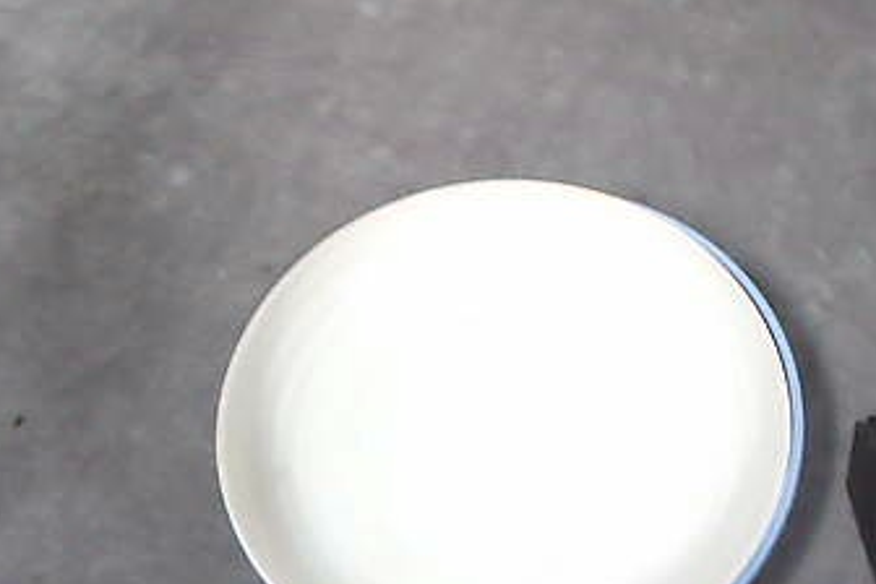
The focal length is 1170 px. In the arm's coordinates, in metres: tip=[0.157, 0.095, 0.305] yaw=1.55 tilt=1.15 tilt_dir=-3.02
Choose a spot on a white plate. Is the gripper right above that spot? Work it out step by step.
White plate: pixel (509, 415)
Going straight down, the gripper lands: below the picture
Offset right in the picture: about -0.044 m
Offset up in the picture: about 0.174 m
Picture right, in the arm's axes = (cos(yaw), sin(yaw)) = (cos(1.55), sin(1.55)) = (0.021, 1.000)
Picture up, in the arm's axes = (-sin(yaw), cos(yaw)) = (-1.000, 0.021)
Move = offset right * picture right + offset up * picture up = -0.044 * (0.021, 1.000) + 0.174 * (-1.000, 0.021) = (-0.175, -0.040) m
Target = tip + move = (0.157, 0.095) + (-0.175, -0.040) = (-0.018, 0.055) m
Distance to move = sqrt((-0.175)^2 + (-0.040)^2) = 0.180 m
Lined up (within 0.02 m)? 0.180 >= 0.02, so no
